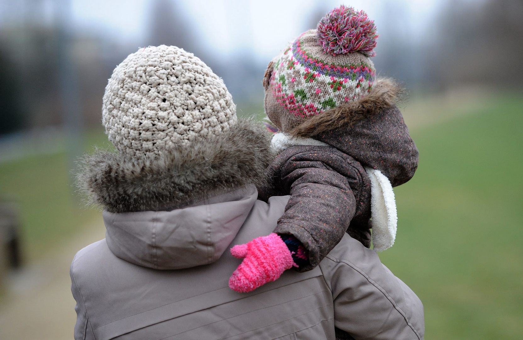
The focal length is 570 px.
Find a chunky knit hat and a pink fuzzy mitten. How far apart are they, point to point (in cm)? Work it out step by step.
Chunky knit hat: at (164, 101), depth ≈ 85.6 cm
Pink fuzzy mitten: at (260, 262), depth ≈ 81.7 cm
Difference in the image plane ≈ 27.7 cm
Depth difference = 85.6 − 81.7 = 3.9 cm
Distance = √(difference in the image plane² + depth difference²) = √(27.7² + 3.9²) = 28.0 cm
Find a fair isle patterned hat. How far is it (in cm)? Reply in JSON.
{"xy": [322, 69], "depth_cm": 100.0}
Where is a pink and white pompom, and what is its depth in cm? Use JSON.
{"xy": [347, 32], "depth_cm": 99.5}
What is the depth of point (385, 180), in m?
0.985
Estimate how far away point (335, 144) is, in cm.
98.9
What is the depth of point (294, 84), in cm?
102.2
